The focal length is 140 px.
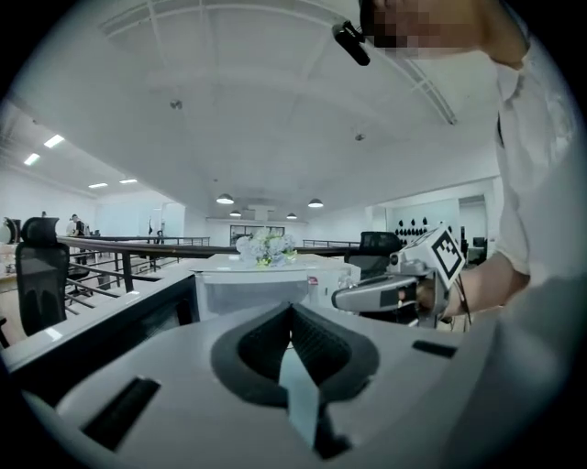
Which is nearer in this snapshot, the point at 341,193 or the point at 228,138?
the point at 228,138

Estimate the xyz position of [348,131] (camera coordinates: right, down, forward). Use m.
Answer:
(1.295, -2.408, 2.701)

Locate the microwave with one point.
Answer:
[258, 287]

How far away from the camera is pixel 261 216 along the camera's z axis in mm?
7351

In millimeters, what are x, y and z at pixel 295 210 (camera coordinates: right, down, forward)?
(163, -1382, 8152)

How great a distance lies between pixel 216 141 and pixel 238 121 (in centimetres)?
95.7

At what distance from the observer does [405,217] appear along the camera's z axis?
176.78 inches

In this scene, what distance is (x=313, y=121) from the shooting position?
2522 mm

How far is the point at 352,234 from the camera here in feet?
17.81

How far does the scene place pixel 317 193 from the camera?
6481 millimetres

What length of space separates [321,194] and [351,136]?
357.8 cm

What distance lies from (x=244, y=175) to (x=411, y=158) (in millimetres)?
5288

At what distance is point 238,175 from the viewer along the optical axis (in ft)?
15.78

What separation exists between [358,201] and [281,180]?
120.51 inches

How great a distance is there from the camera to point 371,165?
11.940 feet

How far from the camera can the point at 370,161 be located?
3630 mm

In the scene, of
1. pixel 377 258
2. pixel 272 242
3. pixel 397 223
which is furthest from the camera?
pixel 397 223

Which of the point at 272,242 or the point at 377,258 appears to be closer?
the point at 272,242
